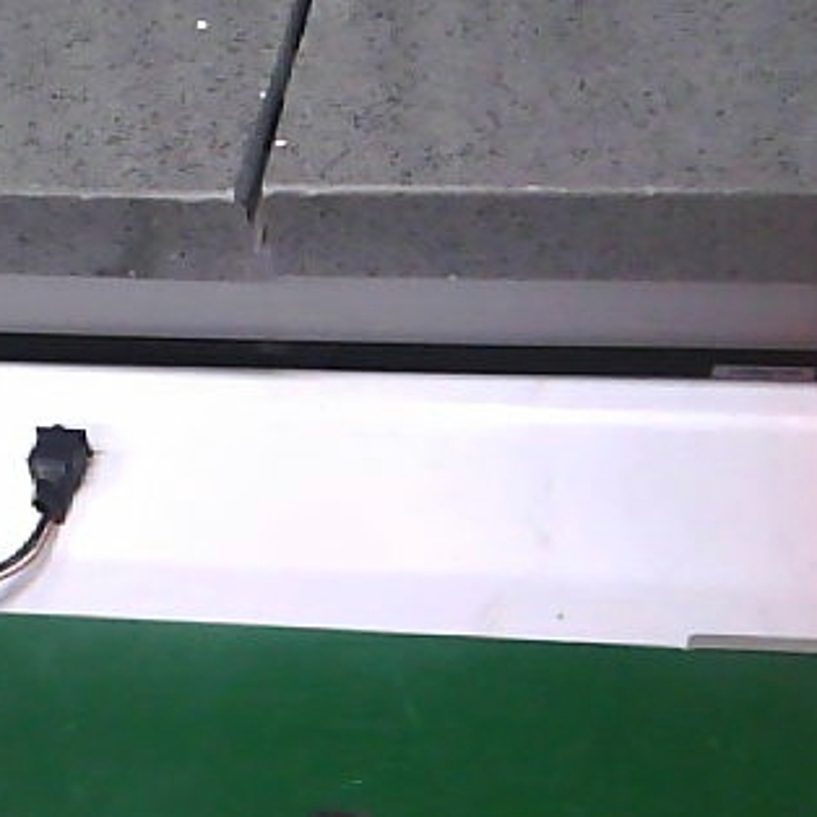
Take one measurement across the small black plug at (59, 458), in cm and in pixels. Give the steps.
Actual size ≈ 3.7 cm
Edges: (43, 514), (68, 429)
Apparent size = sqrt((68 - 43)^2 + (514 - 429)^2) = 89 px
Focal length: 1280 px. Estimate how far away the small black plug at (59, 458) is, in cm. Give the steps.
Depth = focal length * actual size / apparent size = 1280 * 3.7 / 89 = 53.2 cm
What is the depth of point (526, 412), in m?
0.510
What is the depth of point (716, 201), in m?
0.434
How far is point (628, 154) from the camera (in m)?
0.450
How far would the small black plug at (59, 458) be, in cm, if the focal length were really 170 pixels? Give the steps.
Depth = focal length * actual size / apparent size = 170 * 3.7 / 89 = 7.1 cm
